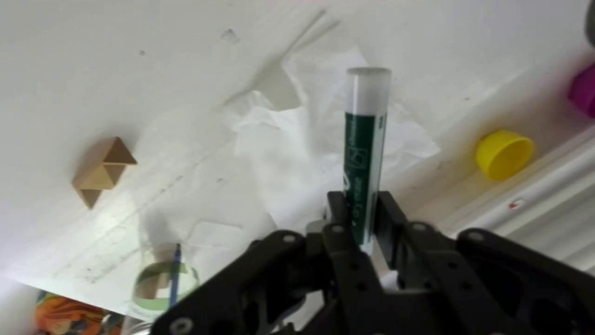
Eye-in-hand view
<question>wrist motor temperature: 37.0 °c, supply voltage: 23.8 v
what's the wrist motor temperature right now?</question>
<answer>the wrist motor temperature is 37.0 °c.</answer>
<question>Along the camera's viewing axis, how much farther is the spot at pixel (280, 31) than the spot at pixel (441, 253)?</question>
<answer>About 6.3 inches.</answer>
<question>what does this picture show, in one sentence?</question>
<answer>a black robotic gripper holds a marker above a white surface scattered with a few small objects.</answer>
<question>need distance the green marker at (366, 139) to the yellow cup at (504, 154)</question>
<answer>About 13.6 inches.</answer>
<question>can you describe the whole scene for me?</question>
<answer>a black gripper is holding a white and green marker over a white surface with a crumpled white tissue or paper on it. there's a small brown angular object to the left and a yellow cup to the right, with a bit of something magenta near the right edge. some colorful fabric shows in the bottom left corner.</answer>
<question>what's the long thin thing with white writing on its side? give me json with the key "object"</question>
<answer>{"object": "marker"}</answer>
